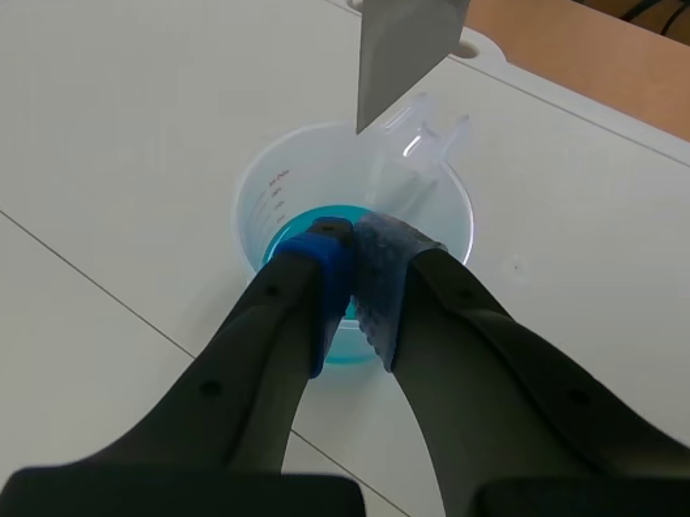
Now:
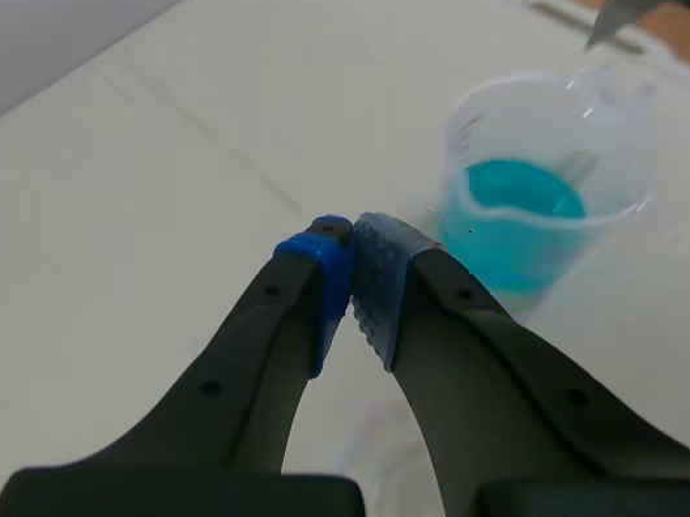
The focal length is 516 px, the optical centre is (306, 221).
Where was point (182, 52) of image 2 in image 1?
out of view
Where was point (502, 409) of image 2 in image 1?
on the gripper
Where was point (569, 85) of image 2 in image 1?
[377, 128]
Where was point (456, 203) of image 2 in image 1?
hidden
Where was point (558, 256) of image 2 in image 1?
hidden
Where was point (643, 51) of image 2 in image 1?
[475, 53]
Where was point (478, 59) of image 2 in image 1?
[304, 77]
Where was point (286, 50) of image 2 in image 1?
[84, 84]
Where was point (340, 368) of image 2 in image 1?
hidden
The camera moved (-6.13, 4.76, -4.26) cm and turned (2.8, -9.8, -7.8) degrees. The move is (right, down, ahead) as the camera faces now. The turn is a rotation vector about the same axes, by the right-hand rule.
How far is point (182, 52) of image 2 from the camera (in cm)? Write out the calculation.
In image 1: out of view, so can't triangulate
Depth by eye ≈ 42.8 cm
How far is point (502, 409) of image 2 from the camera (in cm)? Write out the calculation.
In image 1: it moves with the camera, so can't triangulate
Depth by eye ≈ 6.4 cm
